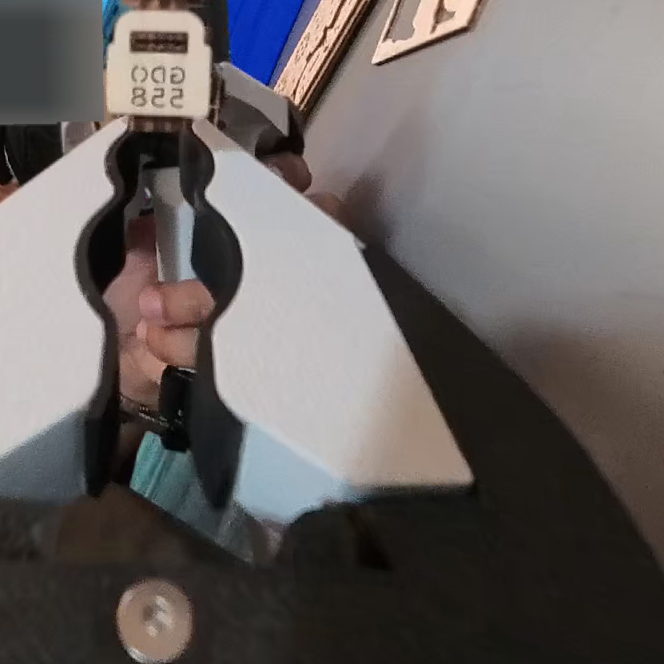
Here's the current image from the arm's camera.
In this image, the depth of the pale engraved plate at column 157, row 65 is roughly 102 mm.
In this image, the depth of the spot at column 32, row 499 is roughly 68 mm.
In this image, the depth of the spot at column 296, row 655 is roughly 56 mm.
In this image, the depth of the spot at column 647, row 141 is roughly 156 mm.
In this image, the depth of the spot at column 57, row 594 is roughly 54 mm.
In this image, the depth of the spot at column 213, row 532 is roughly 439 mm.
